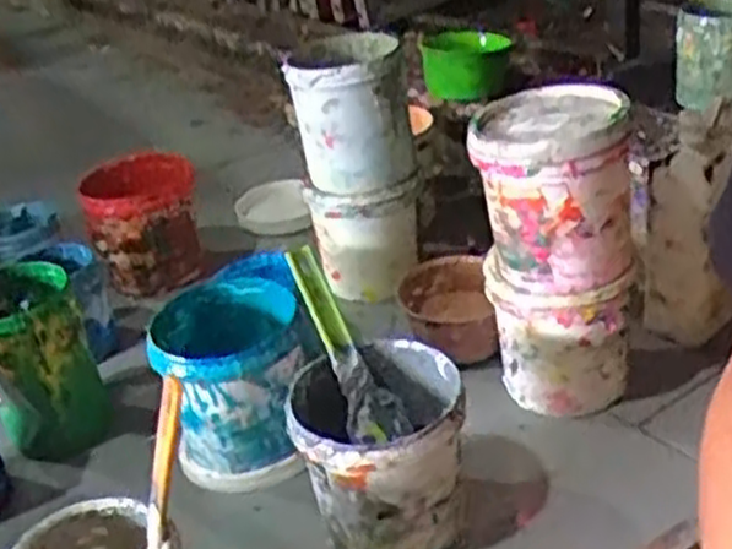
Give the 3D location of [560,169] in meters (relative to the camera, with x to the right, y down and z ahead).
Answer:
(0.140, -0.075, 0.693)

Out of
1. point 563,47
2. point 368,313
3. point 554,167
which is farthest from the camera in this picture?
point 563,47

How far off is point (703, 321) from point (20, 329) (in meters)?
0.595

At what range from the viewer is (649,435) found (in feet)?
2.669

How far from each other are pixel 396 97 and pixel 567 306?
11.55 inches

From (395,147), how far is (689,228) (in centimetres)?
28.9

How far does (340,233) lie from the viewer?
36.91 inches

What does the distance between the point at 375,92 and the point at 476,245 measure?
0.325m

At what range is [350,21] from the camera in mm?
1448

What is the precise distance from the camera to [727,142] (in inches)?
31.14

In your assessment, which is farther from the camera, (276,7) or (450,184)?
(276,7)

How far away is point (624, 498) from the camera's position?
2.643ft

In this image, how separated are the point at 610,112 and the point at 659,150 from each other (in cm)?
11.0

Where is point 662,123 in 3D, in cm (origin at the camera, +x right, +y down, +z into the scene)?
(32.1, -16.4, 104.4)

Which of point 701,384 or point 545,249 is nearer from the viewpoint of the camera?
point 545,249

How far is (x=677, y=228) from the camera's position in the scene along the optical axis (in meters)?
0.822

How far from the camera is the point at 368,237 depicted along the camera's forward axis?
3.225ft

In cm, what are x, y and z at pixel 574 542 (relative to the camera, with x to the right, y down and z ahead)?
(17.1, 21.9, 79.0)

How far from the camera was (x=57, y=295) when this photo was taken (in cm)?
83.9

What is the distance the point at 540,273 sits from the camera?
737mm

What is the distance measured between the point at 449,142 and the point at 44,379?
1.738 feet

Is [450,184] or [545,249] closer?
[545,249]

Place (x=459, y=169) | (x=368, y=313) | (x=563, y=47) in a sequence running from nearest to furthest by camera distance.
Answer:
(x=368, y=313) → (x=459, y=169) → (x=563, y=47)
